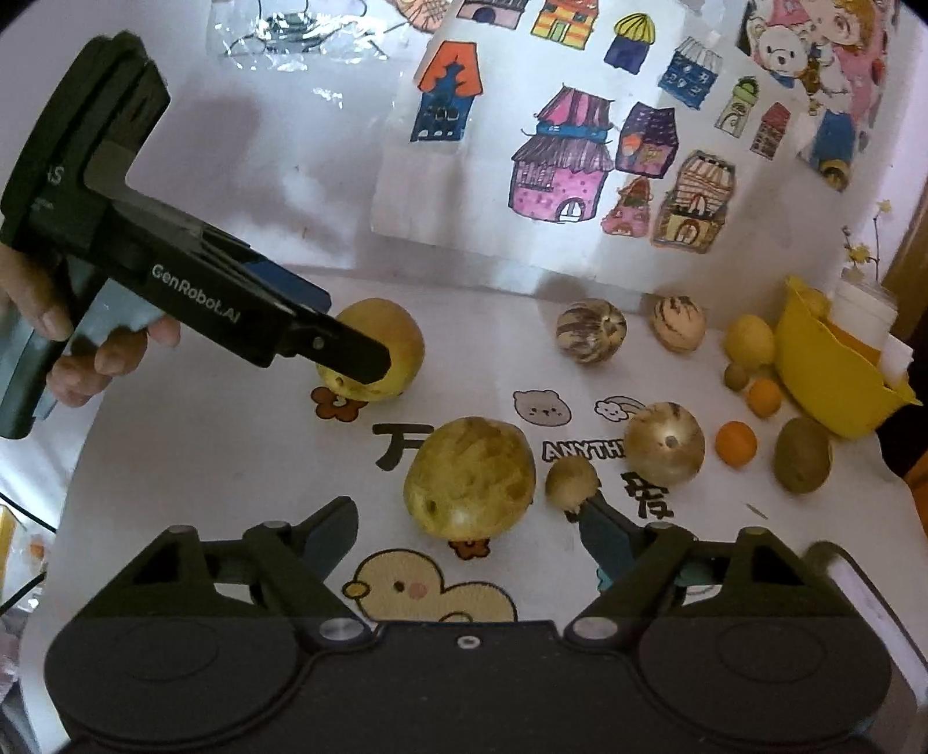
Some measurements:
**Question:** Estimate the yellow fruit @ (468, 488)'s real width, not how big it looks in the image.
**Answer:** Roughly 2.0 inches.

**Question:** So how far away from us is the lemon @ (749, 341) in this picture?
**Answer:** Roughly 14.6 inches.

**Question:** Nearer to camera: the yellow bowl, or the yellow fruit @ (468, 488)?
**Answer:** The yellow fruit.

